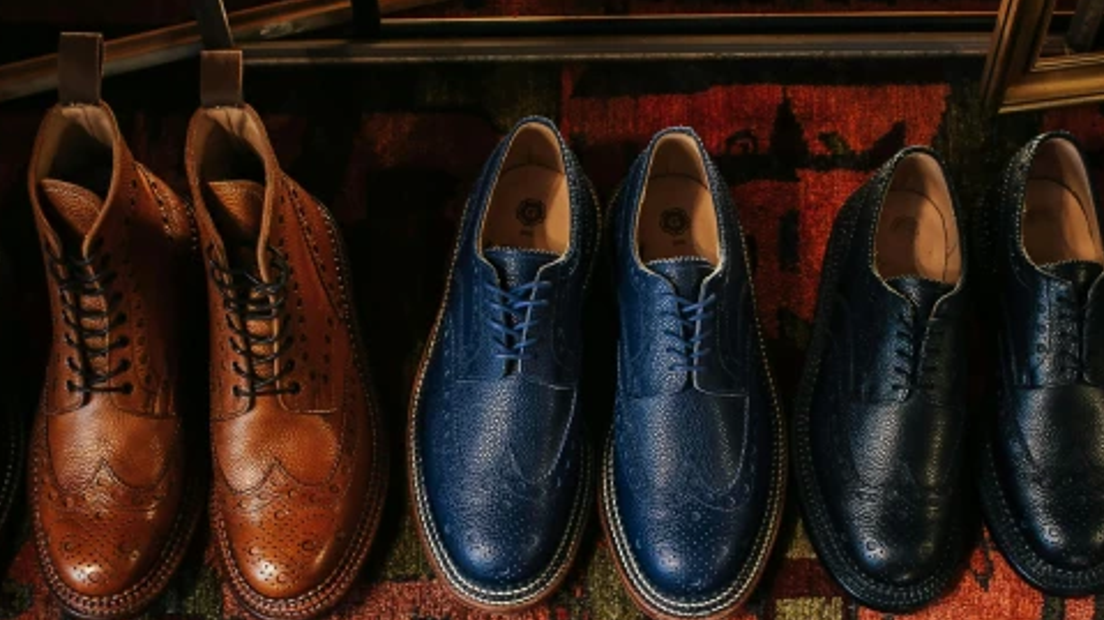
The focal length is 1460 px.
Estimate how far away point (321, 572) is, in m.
0.827
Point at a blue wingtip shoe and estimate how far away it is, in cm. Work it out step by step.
Position in the image: (687, 392)
Endpoints: (674, 130), (701, 618)
Apparent span = √((701 − 674)² + (618 − 130)²) = 489 px
True span ≈ 27.8 cm
Distance = focal length × true span / apparent span = 1460 × 27.8 / 489 = 83.0 cm
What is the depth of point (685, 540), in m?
0.823
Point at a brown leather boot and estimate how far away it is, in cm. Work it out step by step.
Position in the image: (107, 360)
Endpoints: (93, 38), (121, 618)
Apparent span = √((121 − 93)² + (618 − 38)²) = 581 px
True span ≈ 32.4 cm
Distance = focal length × true span / apparent span = 1460 × 32.4 / 581 = 81.4 cm
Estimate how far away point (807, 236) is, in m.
0.965
